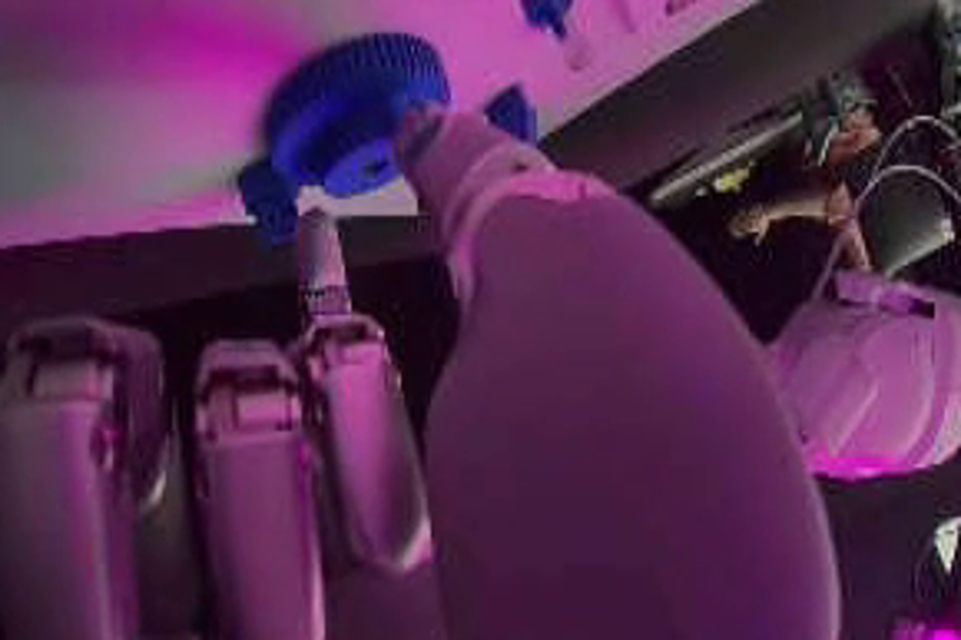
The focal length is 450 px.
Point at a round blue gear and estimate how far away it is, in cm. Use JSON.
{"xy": [333, 124], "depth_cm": 12.7}
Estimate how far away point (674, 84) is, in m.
0.262
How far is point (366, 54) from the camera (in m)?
0.115
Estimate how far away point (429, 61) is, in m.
0.128
